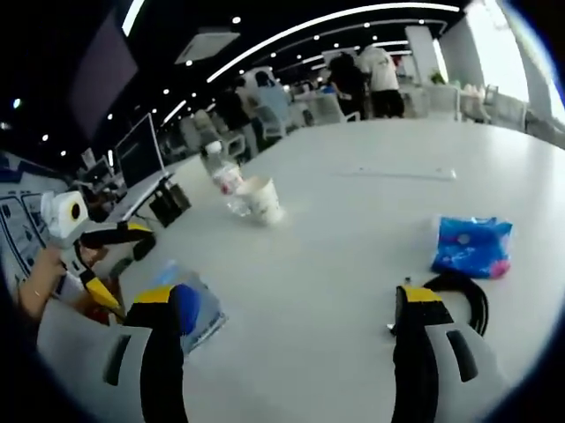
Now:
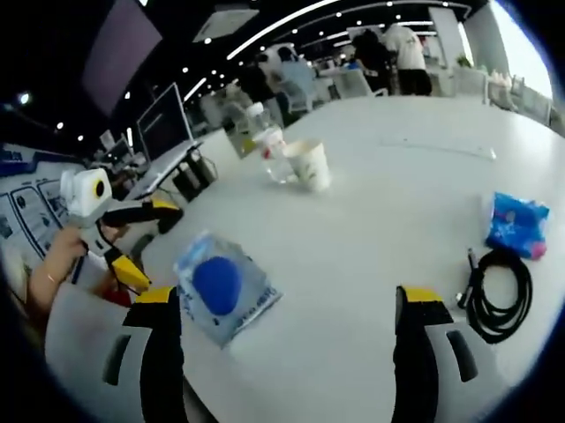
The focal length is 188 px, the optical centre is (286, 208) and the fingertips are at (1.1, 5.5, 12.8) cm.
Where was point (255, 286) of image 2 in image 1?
[209, 310]
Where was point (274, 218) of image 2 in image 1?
[230, 250]
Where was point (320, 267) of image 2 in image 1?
[264, 295]
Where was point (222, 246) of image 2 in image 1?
[186, 274]
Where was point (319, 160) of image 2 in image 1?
[270, 197]
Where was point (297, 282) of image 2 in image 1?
[244, 308]
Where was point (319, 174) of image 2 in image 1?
[270, 209]
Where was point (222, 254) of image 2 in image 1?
[186, 281]
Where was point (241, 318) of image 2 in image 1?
[197, 336]
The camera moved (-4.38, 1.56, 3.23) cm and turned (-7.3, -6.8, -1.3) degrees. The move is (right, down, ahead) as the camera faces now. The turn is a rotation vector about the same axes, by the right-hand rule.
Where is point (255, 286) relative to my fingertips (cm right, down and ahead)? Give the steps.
In image 1: (209, 310)
Lens distortion: too large to triangulate
Depth ≈ 20.3 cm
Right of the camera ≈ -3.6 cm
Down from the camera ≈ 9.2 cm
From the fingertips = (right, down, depth) − fingertips = (-3.6, 9.2, 20.3) − (1.1, 5.5, 12.8) = (-4.7, 3.7, 7.5) cm
Between the fingers? no
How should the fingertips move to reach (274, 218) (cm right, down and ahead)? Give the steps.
In image 1: (230, 250)
Lens distortion: too large to triangulate
Depth ≈ 31.5 cm
Right of the camera = (x − centre x) × depth / focal length = (274 − 286) × 31.5 / 188 = -2.0 cm
Down from the camera = (y − centre y) × depth / focal length = (218 − 208) × 31.5 / 188 = 1.7 cm
From the fingertips = (right, down, depth) − fingertips = (-2.0, 1.7, 31.5) − (1.1, 5.5, 12.8) = (-3.1, -3.8, 18.7) cm
Between the fingers? no
